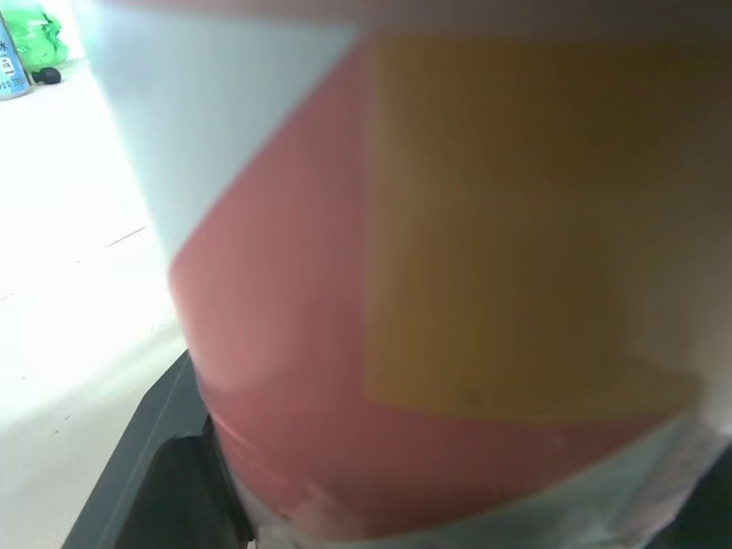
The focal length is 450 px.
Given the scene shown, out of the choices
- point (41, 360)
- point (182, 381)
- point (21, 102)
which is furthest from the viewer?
point (21, 102)

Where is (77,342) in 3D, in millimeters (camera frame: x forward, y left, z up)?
(139, 90, -22)

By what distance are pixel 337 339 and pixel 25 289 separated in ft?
0.529

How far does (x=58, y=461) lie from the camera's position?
0.106 meters

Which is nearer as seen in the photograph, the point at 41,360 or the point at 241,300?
the point at 241,300

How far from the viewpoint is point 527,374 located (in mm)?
51

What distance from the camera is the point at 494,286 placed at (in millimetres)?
48

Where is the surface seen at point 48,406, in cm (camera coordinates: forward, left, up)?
(11.9, 8.5, -3.6)

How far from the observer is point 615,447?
2.18 inches

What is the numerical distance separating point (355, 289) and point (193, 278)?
23mm

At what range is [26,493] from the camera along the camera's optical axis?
9.9 centimetres

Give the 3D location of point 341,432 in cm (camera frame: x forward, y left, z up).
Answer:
(5.8, 0.3, -2.1)

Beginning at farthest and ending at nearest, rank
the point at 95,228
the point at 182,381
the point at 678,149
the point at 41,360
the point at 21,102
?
the point at 21,102 > the point at 95,228 > the point at 41,360 > the point at 182,381 > the point at 678,149

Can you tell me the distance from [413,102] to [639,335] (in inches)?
1.42

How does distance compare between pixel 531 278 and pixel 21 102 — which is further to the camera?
pixel 21 102

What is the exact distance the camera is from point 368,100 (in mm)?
44

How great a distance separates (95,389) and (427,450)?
108 millimetres

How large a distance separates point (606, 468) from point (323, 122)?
0.179 ft

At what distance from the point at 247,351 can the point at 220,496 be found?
0.027 metres

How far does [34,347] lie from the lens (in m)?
0.138

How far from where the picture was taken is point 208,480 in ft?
0.220

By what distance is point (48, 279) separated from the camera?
6.58 inches

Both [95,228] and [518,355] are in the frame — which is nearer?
[518,355]
